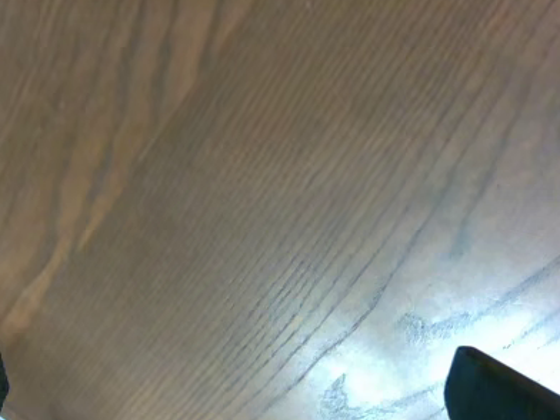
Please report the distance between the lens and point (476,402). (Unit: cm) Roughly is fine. Approximately 9 centimeters.
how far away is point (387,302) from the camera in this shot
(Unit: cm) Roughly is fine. It's about 29 centimeters away.
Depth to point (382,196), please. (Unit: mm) It's about 272 millimeters away.
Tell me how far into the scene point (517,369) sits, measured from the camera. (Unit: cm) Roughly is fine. It's about 29 centimeters away.
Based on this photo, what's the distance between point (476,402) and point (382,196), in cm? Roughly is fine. It's about 19 centimeters.
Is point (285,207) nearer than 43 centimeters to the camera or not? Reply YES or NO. YES
